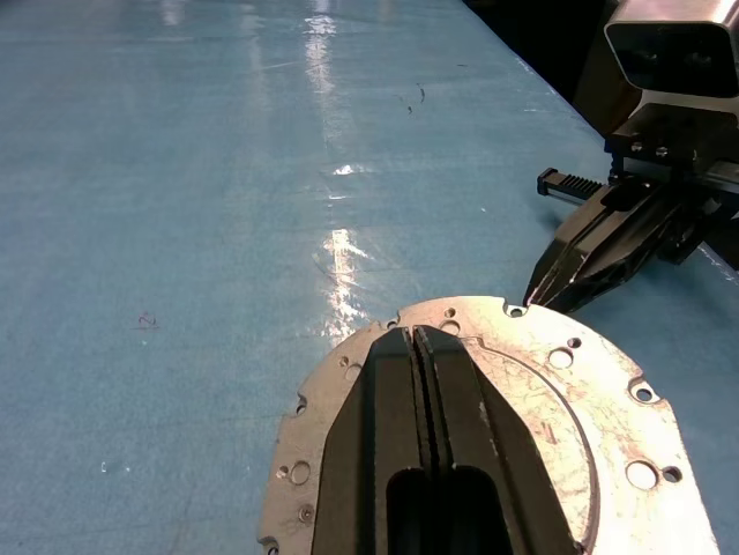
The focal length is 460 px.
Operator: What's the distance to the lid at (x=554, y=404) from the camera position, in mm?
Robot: 100
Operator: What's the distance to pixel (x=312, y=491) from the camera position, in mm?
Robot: 89
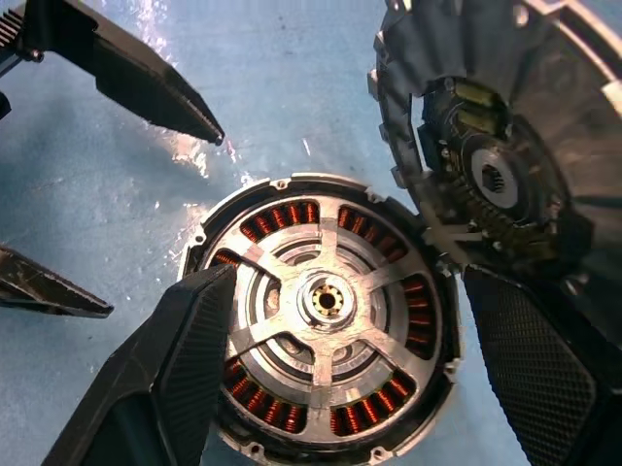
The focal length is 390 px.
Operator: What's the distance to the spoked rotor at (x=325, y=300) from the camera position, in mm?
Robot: 116
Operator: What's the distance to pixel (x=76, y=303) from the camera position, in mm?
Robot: 111
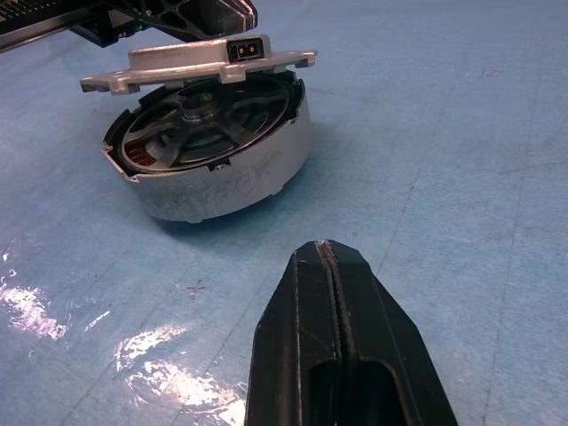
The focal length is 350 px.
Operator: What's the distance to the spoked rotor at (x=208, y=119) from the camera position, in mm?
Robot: 153
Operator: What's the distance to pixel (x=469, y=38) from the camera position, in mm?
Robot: 241
